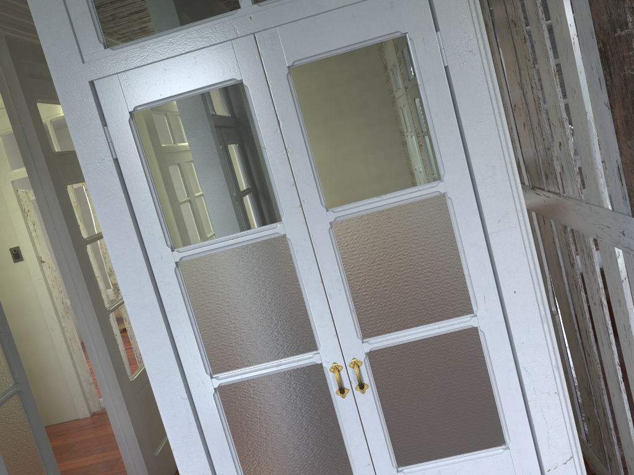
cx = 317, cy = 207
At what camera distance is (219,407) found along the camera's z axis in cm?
179

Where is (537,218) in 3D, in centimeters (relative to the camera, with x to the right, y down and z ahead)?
(98, 5, 242)

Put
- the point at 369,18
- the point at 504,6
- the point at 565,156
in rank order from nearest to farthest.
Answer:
the point at 369,18 < the point at 565,156 < the point at 504,6

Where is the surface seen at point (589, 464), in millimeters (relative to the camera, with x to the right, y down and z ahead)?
(1286, 1215, 2586)

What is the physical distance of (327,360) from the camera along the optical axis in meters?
1.74

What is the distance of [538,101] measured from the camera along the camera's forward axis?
6.68ft

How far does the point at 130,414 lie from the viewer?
10.2 ft

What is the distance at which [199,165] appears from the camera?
1.69m

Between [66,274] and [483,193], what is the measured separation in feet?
7.73

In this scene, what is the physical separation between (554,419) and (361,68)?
1.24 metres

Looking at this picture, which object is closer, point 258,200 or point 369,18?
point 369,18

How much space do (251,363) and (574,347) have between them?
146 cm

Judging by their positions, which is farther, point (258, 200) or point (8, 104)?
point (8, 104)

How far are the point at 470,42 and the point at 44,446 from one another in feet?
7.68

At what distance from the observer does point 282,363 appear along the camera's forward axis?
1754mm

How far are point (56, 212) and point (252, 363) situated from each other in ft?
5.77

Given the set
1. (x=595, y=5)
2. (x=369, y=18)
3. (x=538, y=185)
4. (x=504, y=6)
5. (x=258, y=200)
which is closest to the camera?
(x=595, y=5)

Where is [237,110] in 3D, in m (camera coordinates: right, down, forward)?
(-0.24, -0.29, 1.66)

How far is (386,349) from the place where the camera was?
1736 millimetres

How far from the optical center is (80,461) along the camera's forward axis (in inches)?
161

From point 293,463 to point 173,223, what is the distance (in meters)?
0.88

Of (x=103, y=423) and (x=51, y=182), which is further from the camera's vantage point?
(x=103, y=423)

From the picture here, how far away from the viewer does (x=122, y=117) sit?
65.8 inches
